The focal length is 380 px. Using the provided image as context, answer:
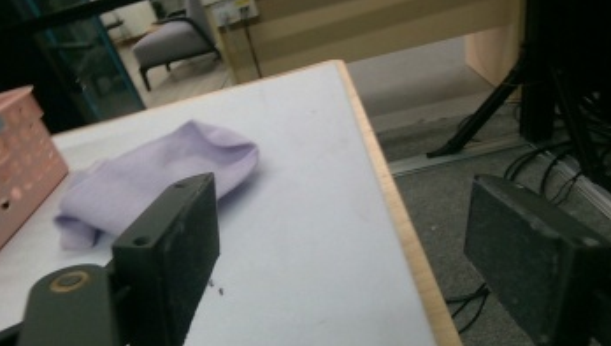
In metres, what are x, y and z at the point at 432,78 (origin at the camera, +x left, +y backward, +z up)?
(-0.686, -2.047, 0.510)

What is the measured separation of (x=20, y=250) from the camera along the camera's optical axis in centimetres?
27.2

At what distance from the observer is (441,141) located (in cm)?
151.3

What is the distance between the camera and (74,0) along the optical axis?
1.72m

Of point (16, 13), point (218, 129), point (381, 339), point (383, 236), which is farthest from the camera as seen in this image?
point (16, 13)

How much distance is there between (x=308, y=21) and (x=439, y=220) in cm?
89.9

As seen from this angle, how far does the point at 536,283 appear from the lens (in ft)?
0.24

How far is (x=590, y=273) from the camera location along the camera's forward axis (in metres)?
0.06

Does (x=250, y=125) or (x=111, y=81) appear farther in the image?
(x=111, y=81)

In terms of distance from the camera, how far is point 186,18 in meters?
3.25

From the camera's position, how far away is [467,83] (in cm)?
187.5

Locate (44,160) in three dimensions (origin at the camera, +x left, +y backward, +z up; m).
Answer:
(0.229, -0.338, 0.011)

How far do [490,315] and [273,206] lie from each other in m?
0.81

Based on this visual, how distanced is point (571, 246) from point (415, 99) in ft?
6.36

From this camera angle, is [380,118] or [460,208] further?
[380,118]

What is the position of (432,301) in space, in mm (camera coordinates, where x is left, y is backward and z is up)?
(-53, -155, -53)

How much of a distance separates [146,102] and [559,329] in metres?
3.41

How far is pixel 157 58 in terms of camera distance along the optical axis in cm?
330.3

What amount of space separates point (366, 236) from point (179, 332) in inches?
5.18

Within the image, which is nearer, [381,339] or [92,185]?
[381,339]

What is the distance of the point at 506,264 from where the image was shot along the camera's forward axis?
8.3 centimetres

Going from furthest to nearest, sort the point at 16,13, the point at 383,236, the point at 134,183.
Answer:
1. the point at 16,13
2. the point at 134,183
3. the point at 383,236

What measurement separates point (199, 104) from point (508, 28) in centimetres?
154.7
